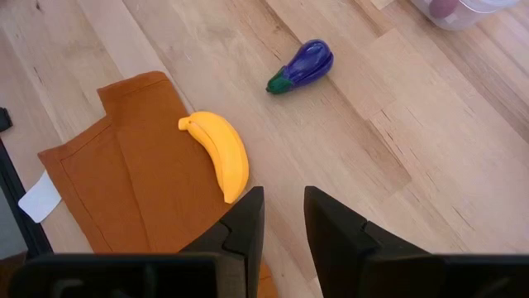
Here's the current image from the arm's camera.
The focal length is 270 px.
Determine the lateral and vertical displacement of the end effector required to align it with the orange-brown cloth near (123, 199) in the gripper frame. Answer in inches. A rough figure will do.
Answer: You'd move 6 in left and 3 in down.
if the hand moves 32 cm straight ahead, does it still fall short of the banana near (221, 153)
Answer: no
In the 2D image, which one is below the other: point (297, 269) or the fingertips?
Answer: Point (297, 269) appears below the fingertips in the 2D image.
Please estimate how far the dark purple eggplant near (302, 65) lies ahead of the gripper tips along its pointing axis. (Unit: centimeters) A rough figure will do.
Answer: 18 cm in the pointing direction.
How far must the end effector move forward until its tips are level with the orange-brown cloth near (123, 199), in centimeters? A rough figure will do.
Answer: 14 cm forward.
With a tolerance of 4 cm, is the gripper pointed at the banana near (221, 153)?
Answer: no
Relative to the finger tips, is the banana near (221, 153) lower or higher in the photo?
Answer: In the photo, the banana near (221, 153) appears higher than the finger tips.
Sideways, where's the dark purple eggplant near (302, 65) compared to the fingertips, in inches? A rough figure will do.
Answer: Close to 1 in right.
